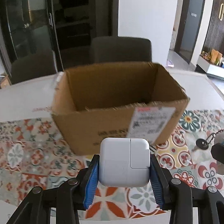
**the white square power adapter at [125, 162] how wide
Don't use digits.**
Four centimetres.

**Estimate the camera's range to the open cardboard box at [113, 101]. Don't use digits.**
Thirty-six centimetres.

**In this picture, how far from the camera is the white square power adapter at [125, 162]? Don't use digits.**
Ten centimetres.

